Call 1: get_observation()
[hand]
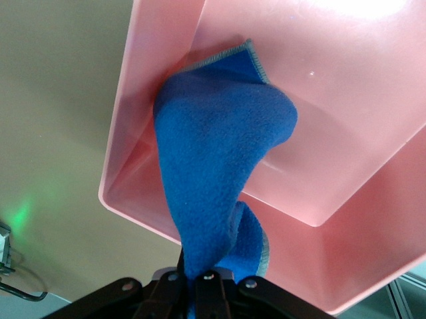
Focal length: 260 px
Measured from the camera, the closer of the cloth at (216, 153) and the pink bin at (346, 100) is the cloth.
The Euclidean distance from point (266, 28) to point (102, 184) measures 0.195 m.
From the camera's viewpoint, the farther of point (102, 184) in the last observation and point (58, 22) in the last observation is point (58, 22) in the last observation.
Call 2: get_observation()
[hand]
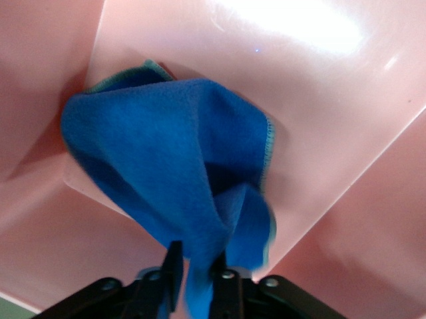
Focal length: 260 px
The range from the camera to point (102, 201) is 0.246 m.
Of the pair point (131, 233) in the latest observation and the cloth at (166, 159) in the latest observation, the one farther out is point (131, 233) in the latest observation.
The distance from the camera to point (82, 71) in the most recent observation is 0.191 m.
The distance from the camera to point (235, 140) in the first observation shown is 0.163 m.
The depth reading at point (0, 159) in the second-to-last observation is 0.399 m.
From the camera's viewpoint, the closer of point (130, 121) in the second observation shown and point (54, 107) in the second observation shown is point (130, 121) in the second observation shown.
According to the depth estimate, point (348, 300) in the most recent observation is 0.156 m from the camera.
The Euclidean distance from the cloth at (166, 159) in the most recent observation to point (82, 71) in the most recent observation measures 0.108 m.
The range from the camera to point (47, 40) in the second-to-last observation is 0.274 m.
